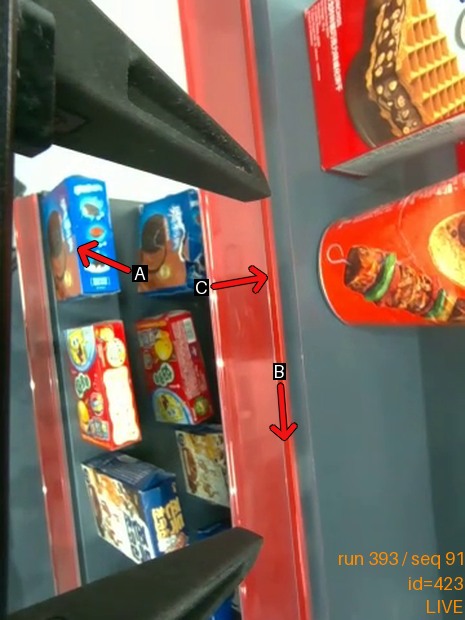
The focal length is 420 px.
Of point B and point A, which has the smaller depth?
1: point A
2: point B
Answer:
2
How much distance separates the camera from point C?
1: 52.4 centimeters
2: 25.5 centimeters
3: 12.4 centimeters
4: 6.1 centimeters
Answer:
2
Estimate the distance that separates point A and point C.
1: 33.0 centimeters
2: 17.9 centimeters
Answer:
1
